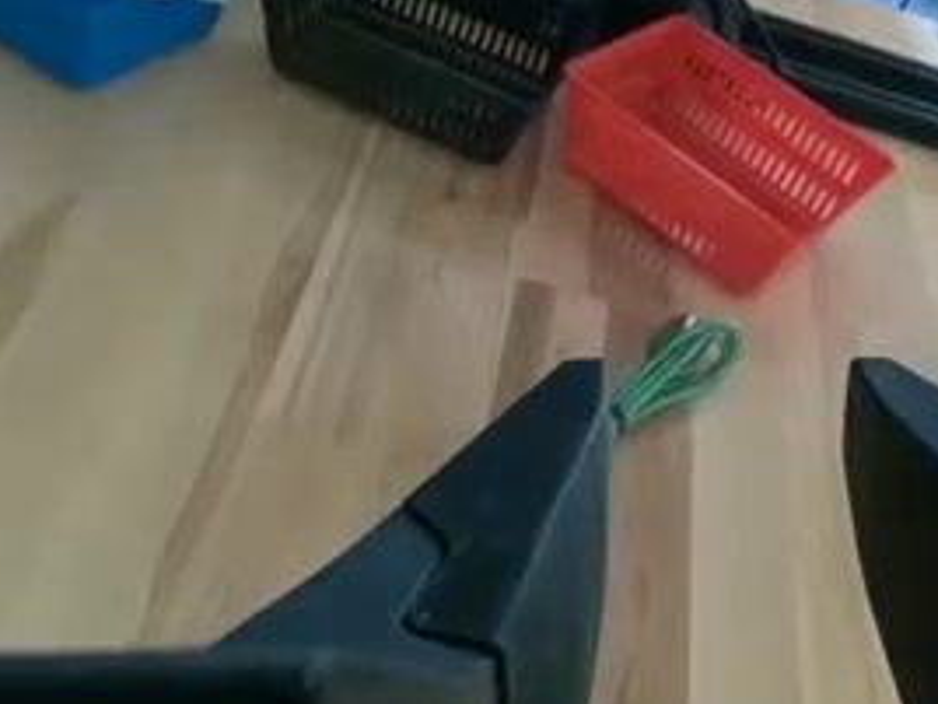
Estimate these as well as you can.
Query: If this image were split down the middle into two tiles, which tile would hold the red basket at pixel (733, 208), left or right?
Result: right
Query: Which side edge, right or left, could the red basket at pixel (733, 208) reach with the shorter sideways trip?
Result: right
